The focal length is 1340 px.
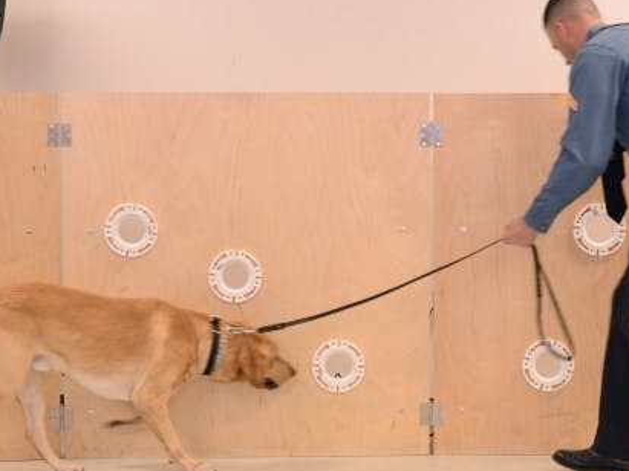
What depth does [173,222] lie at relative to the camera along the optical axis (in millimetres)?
4829

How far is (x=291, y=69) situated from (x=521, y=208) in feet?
5.13

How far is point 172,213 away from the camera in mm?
4830

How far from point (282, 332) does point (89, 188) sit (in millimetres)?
857

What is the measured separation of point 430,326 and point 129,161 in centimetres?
123

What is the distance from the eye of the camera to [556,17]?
4.44m

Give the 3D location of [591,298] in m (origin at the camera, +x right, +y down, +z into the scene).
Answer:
(1.00, 0.23, 4.81)

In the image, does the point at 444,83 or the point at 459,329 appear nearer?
the point at 459,329

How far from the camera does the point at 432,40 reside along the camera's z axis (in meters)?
5.90

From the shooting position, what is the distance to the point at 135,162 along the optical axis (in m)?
4.84

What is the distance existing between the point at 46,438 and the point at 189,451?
1.65 ft

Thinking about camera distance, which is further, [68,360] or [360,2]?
[360,2]

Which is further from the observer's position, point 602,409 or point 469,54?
point 469,54

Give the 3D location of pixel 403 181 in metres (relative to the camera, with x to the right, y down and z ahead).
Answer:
(0.32, -0.20, 4.85)

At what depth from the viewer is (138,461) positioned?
15.8ft

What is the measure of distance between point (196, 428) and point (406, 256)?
3.20 feet

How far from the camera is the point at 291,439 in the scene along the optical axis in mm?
4855

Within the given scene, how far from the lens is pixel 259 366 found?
15.1ft

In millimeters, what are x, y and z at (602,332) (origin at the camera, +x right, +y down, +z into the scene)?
(1037, 351, 4801)

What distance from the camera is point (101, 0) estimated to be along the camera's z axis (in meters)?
6.05

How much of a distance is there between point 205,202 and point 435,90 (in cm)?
155
